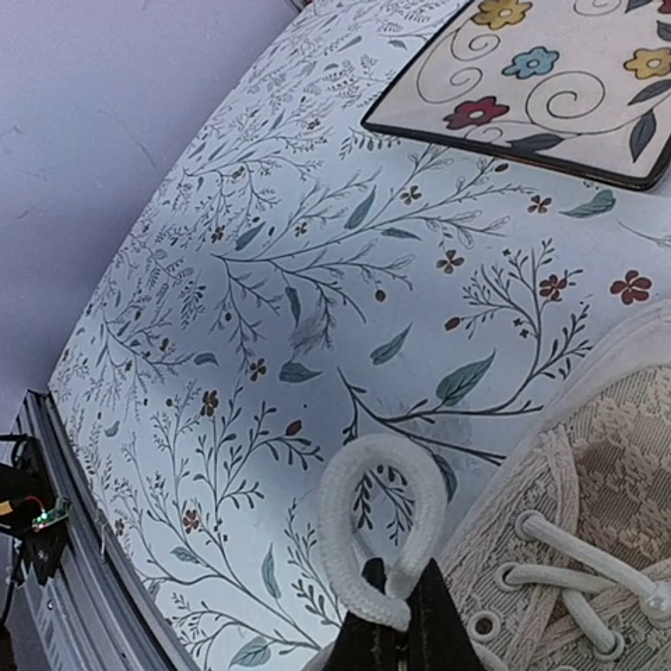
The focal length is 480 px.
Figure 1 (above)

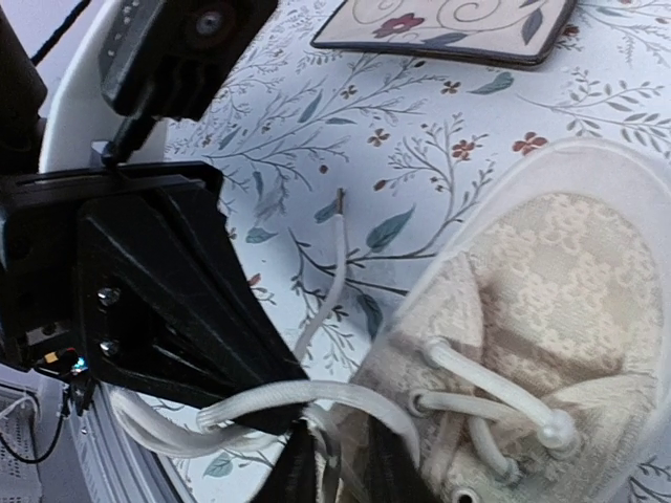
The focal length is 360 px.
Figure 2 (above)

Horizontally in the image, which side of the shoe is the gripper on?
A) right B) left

B

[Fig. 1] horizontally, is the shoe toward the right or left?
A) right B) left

A

